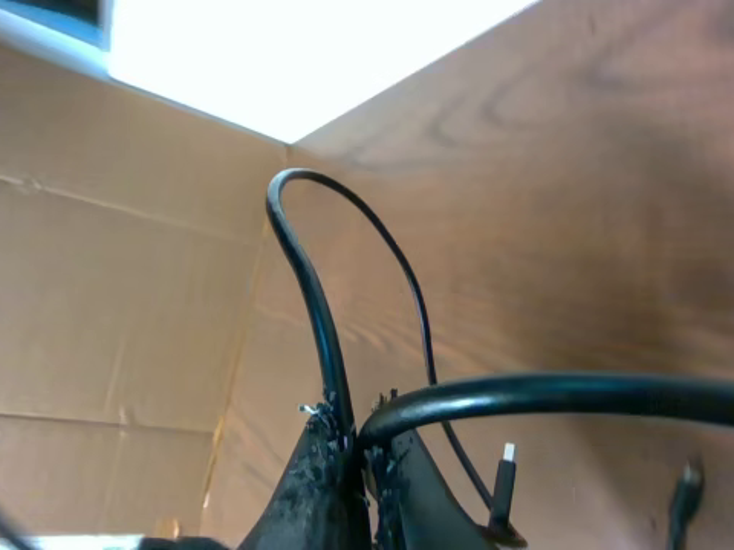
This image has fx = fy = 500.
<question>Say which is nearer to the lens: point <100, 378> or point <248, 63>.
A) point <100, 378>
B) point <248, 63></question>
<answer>B</answer>
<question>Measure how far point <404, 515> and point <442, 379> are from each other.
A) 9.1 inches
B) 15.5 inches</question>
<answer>B</answer>
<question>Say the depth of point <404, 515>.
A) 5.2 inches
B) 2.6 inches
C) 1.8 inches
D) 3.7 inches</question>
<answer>B</answer>
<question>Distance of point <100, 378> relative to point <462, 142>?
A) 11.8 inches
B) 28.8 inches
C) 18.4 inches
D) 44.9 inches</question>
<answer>B</answer>
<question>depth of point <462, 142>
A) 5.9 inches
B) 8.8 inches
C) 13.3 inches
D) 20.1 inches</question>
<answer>D</answer>
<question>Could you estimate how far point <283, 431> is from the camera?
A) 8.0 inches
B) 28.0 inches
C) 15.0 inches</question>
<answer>B</answer>
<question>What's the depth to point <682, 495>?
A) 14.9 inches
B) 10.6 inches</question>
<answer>B</answer>
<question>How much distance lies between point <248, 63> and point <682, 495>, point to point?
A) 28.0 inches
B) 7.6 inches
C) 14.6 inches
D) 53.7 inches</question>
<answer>A</answer>
